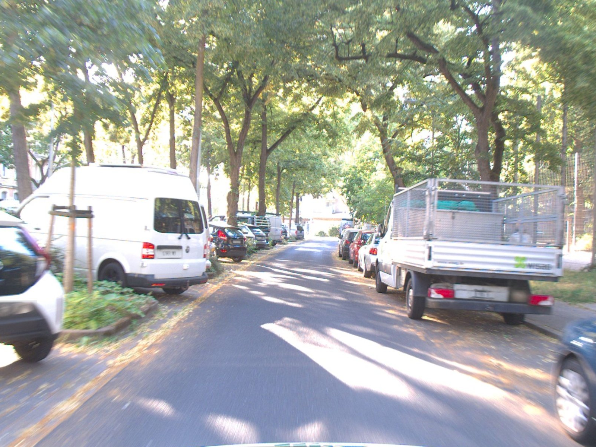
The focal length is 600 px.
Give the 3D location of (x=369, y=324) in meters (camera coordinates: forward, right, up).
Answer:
(9.53, 1.13, -1.52)

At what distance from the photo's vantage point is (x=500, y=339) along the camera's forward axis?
351 inches

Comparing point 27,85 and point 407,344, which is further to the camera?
point 27,85

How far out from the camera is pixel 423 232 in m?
9.69

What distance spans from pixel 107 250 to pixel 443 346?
6.47 meters

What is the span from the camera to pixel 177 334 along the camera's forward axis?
8.23 metres

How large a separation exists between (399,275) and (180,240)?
4646mm

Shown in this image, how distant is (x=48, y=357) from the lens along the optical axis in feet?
20.7

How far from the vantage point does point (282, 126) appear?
130 ft

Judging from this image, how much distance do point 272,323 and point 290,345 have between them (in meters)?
1.84

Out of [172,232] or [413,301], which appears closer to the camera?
[413,301]

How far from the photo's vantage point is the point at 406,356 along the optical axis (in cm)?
733

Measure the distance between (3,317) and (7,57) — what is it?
168 inches

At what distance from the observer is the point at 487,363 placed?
7.12 metres

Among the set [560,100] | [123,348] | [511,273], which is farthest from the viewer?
[560,100]

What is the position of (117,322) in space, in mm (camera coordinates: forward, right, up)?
(7948, -2388, -1244)

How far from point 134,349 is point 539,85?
1863cm

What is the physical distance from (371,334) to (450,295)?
4.86 feet

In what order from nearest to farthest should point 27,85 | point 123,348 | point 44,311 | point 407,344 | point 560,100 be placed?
point 44,311 → point 123,348 → point 407,344 → point 27,85 → point 560,100

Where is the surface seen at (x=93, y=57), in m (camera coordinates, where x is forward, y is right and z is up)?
(8.30, -2.83, 2.20)

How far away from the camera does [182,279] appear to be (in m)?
11.5

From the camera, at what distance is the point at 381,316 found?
10.6m
